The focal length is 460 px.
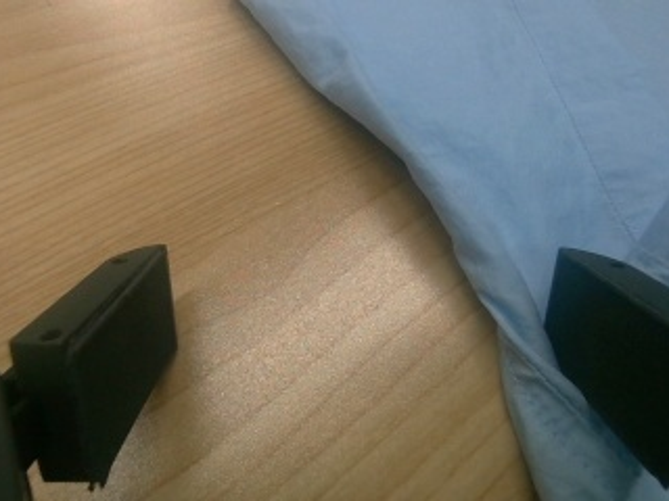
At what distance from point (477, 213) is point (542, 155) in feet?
0.11

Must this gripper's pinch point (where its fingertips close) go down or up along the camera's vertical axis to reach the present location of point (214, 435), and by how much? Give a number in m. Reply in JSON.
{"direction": "down", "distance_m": 0.030}

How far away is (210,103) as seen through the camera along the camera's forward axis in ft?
0.44

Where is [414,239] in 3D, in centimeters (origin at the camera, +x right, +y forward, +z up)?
(2.0, 11.5, 0.3)

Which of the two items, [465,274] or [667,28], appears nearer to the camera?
[465,274]

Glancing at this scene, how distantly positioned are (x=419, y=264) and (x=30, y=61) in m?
0.14

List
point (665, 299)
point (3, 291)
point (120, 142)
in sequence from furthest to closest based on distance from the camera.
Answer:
point (120, 142) → point (3, 291) → point (665, 299)

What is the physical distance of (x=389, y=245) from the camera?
0.11 metres

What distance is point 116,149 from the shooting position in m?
0.12

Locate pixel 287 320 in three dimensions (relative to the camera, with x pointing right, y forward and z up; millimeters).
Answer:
(-11, 104, -16)

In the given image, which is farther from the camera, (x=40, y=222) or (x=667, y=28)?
(x=667, y=28)

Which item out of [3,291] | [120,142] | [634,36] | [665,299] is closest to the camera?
[665,299]

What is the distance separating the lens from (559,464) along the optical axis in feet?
0.26

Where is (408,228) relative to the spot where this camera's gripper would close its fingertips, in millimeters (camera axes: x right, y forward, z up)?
(13, 2, 13)

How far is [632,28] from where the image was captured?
0.16 meters

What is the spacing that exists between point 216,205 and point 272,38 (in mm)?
64

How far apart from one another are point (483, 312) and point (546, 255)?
0.02 metres

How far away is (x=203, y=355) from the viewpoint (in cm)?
9.9

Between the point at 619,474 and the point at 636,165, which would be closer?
the point at 619,474

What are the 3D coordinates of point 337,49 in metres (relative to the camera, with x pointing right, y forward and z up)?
(0.001, 0.125, 0.056)

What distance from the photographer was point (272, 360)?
0.326ft

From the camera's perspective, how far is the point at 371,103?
0.11 metres

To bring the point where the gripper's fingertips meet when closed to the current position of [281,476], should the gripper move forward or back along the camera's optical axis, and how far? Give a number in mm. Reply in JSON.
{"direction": "back", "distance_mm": 25}

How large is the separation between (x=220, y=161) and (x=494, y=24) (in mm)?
100

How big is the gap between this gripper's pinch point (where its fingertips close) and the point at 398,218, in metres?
0.02

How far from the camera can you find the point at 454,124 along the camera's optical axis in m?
0.12
